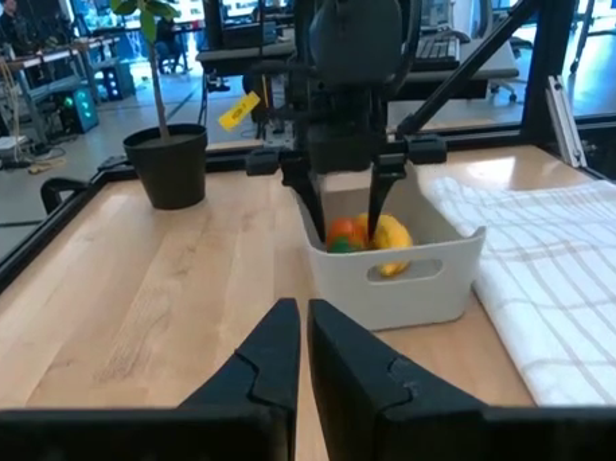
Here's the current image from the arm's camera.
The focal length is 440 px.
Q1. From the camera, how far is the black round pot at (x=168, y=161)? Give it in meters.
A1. I'd estimate 0.587 meters.

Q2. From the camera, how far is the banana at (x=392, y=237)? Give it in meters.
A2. I'd estimate 0.403 meters.

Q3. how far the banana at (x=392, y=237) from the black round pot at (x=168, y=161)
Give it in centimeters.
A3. Approximately 32.6 centimeters.

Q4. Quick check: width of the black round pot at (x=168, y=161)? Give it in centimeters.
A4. It's about 9.6 centimeters across.

